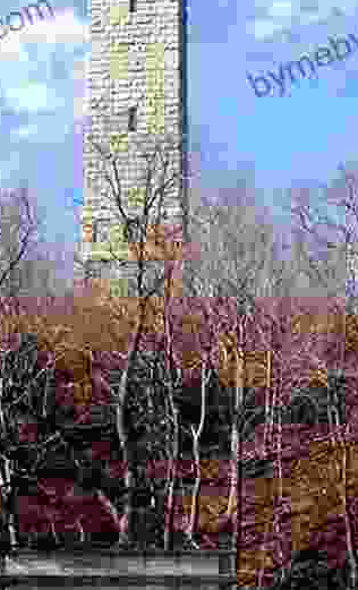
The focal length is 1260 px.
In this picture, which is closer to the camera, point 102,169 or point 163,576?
point 163,576

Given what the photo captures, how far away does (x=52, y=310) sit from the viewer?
113 ft

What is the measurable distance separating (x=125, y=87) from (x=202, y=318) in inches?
573

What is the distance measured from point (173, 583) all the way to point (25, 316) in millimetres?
14734

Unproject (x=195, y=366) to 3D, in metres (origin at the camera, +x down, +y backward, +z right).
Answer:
(1.88, -34.00, 0.43)

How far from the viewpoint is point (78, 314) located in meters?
34.0

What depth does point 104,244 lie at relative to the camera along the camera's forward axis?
41.2 metres

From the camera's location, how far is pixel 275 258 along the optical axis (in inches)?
1329

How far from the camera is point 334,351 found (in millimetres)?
33516

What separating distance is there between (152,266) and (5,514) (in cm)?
803

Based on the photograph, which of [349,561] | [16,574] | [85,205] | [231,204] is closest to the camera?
[16,574]

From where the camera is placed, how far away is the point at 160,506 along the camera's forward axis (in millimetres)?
30306

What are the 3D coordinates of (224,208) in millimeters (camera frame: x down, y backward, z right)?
(-2286, -33582, 1222)

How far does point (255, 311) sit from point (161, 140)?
11.0m

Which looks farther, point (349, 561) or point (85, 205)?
point (85, 205)

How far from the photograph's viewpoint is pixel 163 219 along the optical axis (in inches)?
1432

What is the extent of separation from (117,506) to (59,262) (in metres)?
10.2

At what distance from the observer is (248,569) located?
2924 centimetres

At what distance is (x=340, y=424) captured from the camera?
33.2 m

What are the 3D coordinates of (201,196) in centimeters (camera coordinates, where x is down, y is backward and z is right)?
(-267, -3425, 60)

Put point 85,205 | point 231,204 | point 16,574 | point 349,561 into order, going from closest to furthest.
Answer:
point 16,574 < point 349,561 < point 231,204 < point 85,205

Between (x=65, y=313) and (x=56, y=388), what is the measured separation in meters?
2.19

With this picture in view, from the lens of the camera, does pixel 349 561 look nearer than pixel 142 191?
Yes
